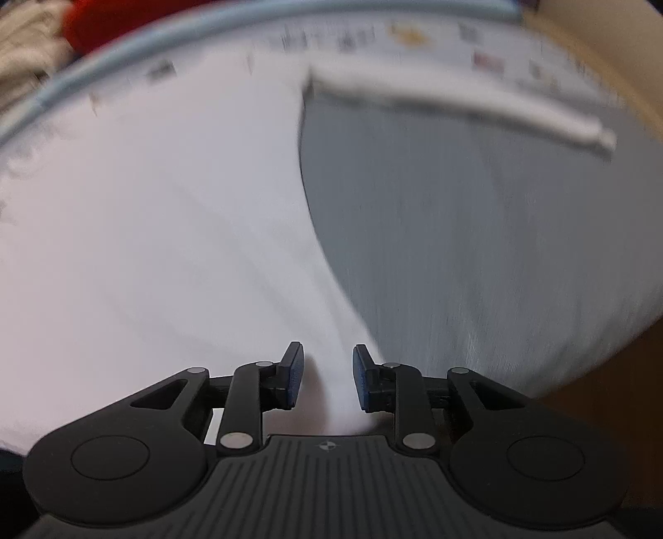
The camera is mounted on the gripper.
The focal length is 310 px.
- Compute the depth of the spot at (169, 297) in camera coordinates.
- 20.3 centimeters
- Compute the depth of the pale printed sheet @ (414, 37) in camera coordinates.
- 41.6 centimeters
- Compute the depth of the grey mat @ (477, 249) in camera coordinates.
- 21.5 centimeters
- Compute the depth of the spot at (456, 101) in camera coordinates.
- 31.1 centimeters
- Compute the depth of the spot at (291, 419) in camera coordinates.
- 16.4 centimeters
- Compute the depth of the spot at (305, 169) in camera coordinates.
- 25.6 centimeters
- From the camera, how far is the spot at (398, 20)?
- 46.3 centimeters
